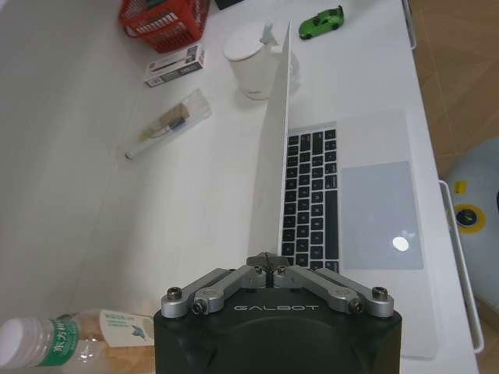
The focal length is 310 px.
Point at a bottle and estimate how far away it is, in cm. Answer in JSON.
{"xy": [97, 340], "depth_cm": 31.7}
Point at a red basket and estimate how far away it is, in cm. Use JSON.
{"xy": [172, 25], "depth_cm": 66.3}
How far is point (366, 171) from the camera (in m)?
0.404
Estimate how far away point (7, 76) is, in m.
0.476
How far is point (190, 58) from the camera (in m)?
0.663
